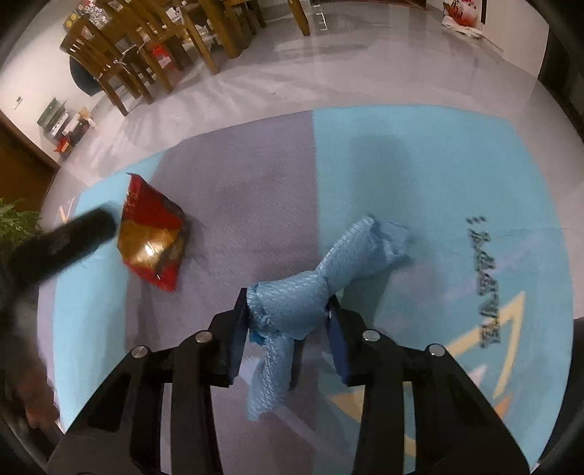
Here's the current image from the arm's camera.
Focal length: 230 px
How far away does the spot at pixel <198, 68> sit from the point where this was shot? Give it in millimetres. 1124 millimetres.
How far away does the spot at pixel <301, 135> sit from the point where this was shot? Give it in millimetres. 188 millimetres.
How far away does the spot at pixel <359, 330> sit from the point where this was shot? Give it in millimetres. 78 millimetres.
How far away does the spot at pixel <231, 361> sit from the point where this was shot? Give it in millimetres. 67 millimetres.
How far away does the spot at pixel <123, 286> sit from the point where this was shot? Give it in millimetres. 176 millimetres.
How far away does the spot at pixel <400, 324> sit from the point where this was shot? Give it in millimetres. 117 millimetres.
